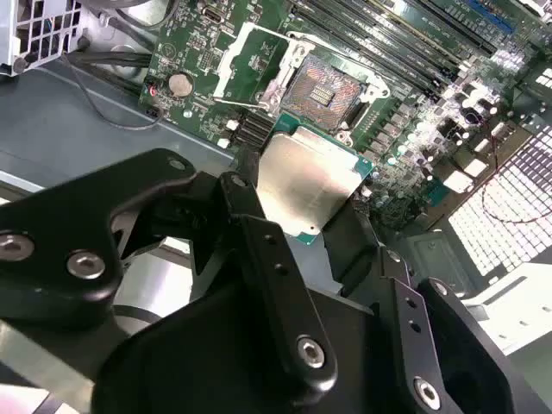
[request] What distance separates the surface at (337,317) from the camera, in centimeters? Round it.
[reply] about 9cm
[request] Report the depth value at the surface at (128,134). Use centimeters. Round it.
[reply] about 28cm
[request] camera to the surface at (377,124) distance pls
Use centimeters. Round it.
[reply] about 32cm
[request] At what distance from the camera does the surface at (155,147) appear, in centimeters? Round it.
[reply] about 29cm
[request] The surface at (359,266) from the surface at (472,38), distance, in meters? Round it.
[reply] about 0.24m
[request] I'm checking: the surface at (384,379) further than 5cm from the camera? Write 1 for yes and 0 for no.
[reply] 1
